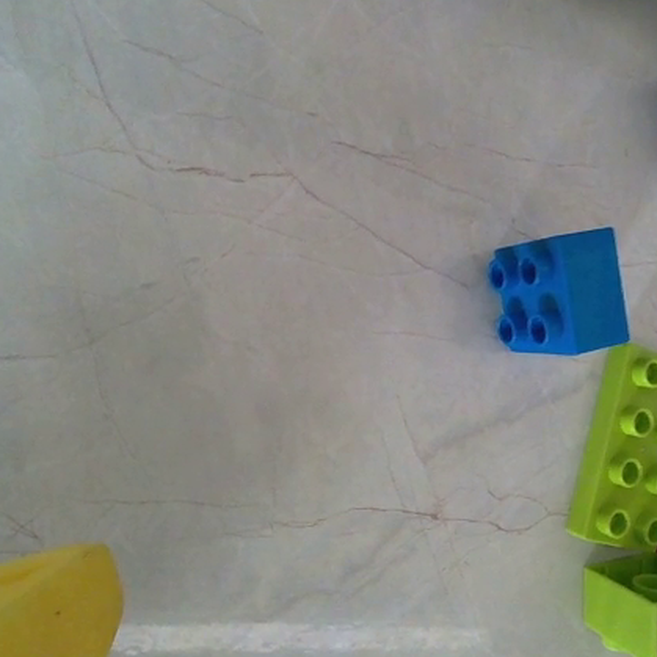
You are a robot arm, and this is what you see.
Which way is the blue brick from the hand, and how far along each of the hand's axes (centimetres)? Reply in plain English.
3.5 cm to the right, 1.4 cm up and 8.1 cm forward in the gripper frame.
